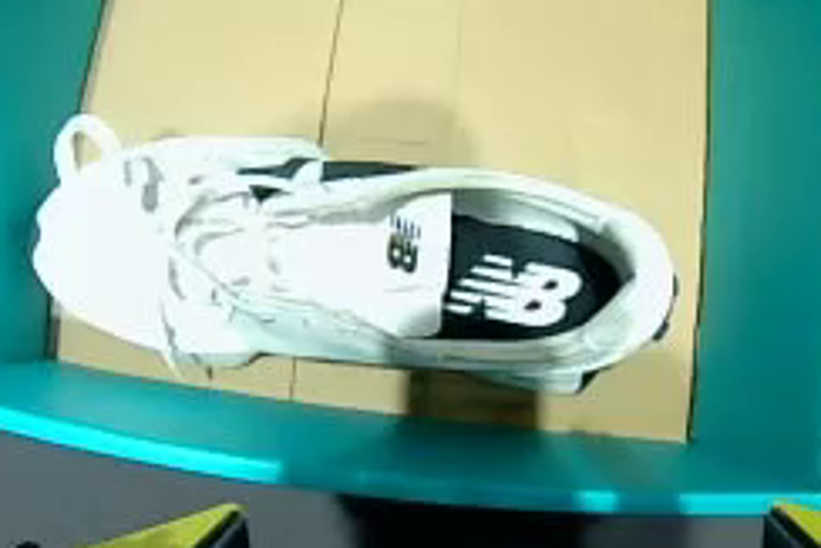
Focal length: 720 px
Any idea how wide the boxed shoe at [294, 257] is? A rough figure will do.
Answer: Close to 73 millimetres.
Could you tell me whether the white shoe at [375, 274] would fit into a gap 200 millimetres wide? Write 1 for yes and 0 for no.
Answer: 1
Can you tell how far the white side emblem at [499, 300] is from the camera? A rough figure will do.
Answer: The white side emblem at [499, 300] sits about 316 millimetres away.
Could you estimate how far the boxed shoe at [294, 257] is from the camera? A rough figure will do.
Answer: Roughly 262 millimetres from the viewpoint.
